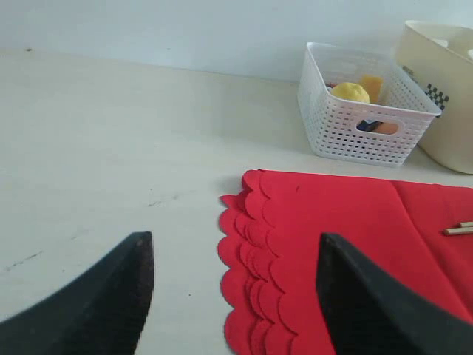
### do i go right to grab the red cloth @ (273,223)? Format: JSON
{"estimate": true}

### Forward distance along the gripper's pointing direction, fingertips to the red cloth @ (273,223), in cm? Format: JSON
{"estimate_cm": 22.1}

